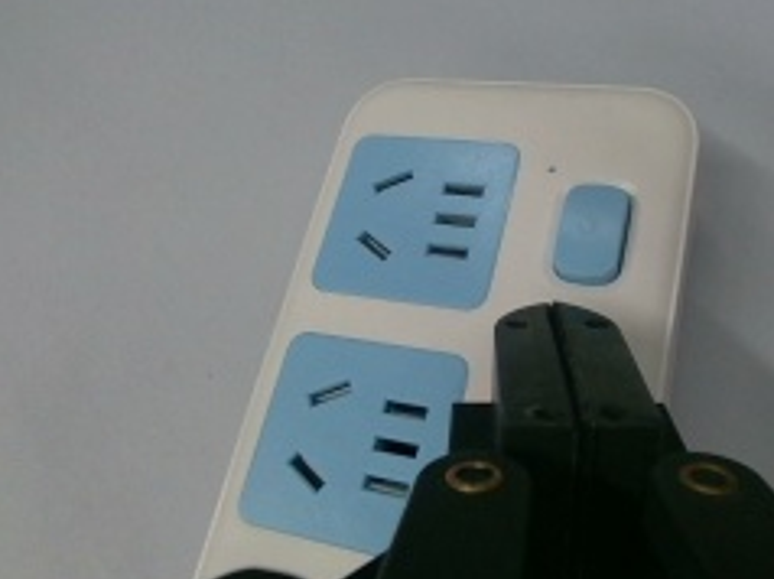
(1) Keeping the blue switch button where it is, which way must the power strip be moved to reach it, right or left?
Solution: right
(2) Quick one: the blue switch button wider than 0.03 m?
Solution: No.
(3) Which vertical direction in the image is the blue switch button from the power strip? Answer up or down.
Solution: up
